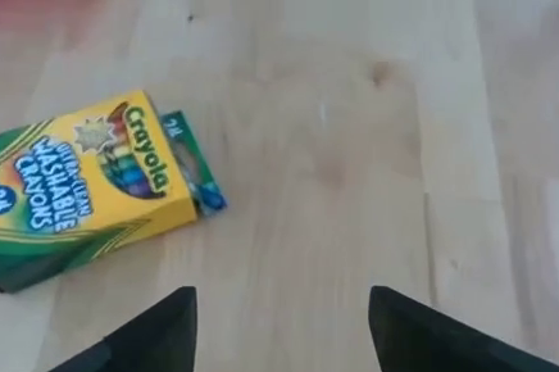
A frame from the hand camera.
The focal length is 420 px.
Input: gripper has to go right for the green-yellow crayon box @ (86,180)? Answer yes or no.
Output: No.
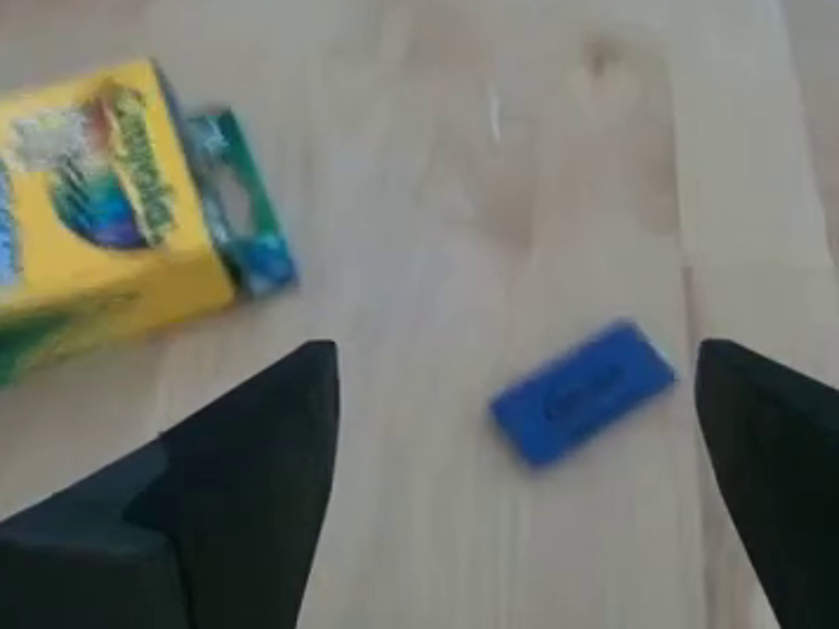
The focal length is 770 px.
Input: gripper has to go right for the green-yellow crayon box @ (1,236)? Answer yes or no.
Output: No.
